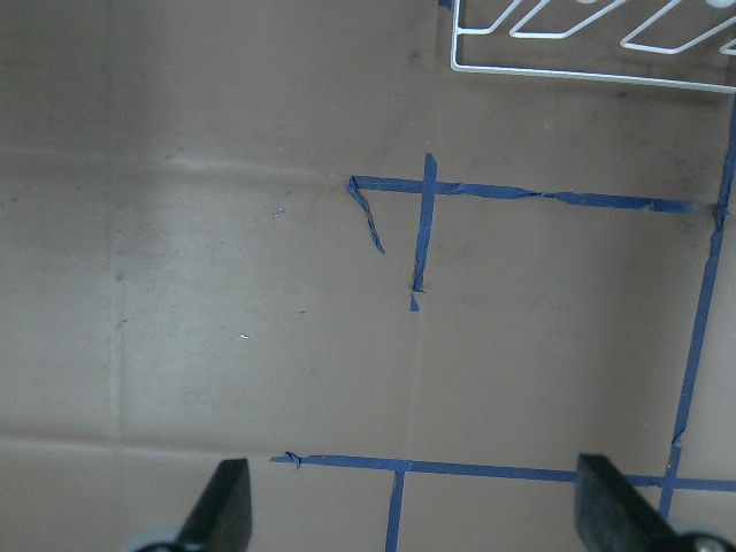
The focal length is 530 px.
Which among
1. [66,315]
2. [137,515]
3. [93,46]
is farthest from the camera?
[137,515]

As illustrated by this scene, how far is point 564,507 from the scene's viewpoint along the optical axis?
47.9 centimetres

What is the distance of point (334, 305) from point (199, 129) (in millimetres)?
175

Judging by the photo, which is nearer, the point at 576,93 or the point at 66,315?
the point at 576,93

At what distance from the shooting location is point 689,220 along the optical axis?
17.10 inches

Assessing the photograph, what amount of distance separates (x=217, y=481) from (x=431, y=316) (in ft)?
1.076

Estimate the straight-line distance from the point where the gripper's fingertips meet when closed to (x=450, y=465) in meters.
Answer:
0.334

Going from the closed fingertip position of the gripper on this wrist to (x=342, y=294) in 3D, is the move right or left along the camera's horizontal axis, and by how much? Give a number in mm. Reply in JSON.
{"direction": "left", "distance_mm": 35}

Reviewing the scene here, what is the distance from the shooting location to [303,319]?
0.446 meters

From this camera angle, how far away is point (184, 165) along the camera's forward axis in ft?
1.389

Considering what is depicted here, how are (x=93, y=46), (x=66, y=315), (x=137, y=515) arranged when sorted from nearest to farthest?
(x=93, y=46), (x=66, y=315), (x=137, y=515)

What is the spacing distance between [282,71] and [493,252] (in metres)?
0.220

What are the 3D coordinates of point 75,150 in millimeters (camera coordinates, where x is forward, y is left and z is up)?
(420, 232, 99)

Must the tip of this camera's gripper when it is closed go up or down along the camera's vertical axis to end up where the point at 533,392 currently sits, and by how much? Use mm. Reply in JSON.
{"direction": "down", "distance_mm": 43}

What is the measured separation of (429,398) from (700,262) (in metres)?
0.251

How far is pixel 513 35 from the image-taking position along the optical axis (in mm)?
406

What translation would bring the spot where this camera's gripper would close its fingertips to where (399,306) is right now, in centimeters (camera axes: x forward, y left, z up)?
(28.5, -1.3, 3.2)

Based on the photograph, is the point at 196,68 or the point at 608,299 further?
the point at 608,299

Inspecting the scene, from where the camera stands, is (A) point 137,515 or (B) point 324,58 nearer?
(B) point 324,58

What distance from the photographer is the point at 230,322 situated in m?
0.446

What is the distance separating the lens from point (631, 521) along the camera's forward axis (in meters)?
0.113

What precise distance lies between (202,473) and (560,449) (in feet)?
1.032

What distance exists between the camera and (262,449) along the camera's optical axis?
1.530 feet

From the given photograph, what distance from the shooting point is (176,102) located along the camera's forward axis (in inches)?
16.34

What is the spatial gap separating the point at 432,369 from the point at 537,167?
7.35 inches

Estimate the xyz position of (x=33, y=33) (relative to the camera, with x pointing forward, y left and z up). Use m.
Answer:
(0.405, 0.257, 0.185)

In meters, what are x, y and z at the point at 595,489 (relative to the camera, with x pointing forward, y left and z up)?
(0.132, -0.056, -0.053)
